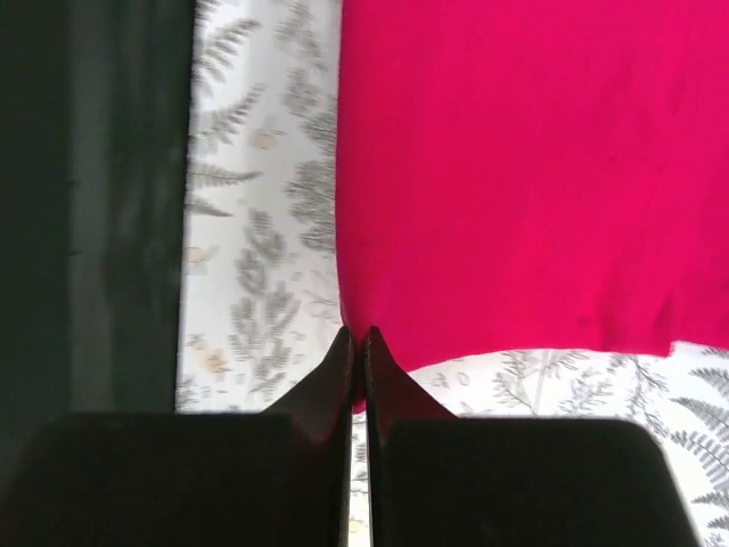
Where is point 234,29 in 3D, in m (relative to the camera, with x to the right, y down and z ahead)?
(-0.064, -0.123, 0.218)

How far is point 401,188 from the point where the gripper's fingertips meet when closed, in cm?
9.5

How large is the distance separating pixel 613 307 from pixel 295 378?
17.6 cm

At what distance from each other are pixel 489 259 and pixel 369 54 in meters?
0.113

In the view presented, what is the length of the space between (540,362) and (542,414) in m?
0.031

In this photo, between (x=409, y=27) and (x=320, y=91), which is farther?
(x=320, y=91)

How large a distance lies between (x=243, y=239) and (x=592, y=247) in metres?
0.181

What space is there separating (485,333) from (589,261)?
63 millimetres

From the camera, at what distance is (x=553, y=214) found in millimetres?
219

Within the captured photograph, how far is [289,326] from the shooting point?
250 millimetres

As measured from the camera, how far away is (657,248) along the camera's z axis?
221mm

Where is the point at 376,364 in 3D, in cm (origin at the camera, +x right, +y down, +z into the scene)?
(0.3, 2.1, 10.8)

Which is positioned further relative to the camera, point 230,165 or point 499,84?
point 230,165

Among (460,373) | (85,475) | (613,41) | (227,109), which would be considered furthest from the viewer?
(460,373)

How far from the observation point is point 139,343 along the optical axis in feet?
0.851

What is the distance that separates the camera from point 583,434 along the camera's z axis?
0.107ft

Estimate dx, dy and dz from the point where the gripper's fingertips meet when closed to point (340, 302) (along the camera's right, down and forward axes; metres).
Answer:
(-0.012, -0.006, 0.095)

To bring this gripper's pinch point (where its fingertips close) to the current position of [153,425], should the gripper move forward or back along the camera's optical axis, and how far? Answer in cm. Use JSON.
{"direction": "back", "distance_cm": 11.6}

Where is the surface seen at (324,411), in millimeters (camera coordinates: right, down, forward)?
(-7, 24, 79)

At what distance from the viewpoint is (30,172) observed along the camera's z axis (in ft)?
0.791

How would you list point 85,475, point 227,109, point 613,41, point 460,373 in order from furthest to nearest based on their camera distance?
point 460,373, point 227,109, point 613,41, point 85,475

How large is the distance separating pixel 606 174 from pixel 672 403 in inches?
5.31

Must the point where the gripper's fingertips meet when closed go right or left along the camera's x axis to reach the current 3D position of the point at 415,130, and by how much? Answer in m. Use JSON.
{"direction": "right", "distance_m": 0.025}

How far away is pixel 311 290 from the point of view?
0.803ft

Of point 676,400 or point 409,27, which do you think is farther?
point 676,400

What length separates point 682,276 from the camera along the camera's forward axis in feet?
0.733

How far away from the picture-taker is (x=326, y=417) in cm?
7.6
